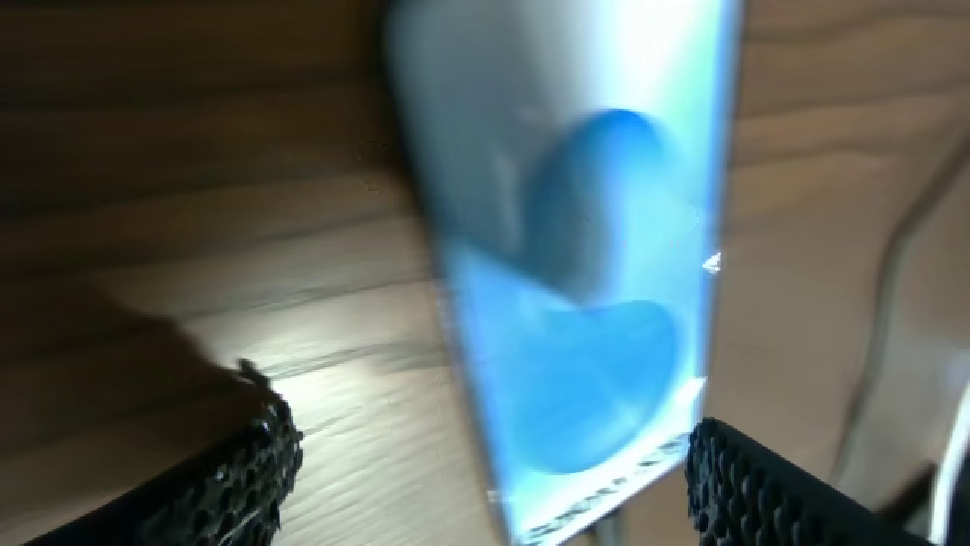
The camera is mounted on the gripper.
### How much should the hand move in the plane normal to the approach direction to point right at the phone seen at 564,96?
0.6in to the right, then 2.4in up

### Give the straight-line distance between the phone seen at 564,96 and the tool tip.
2.7in

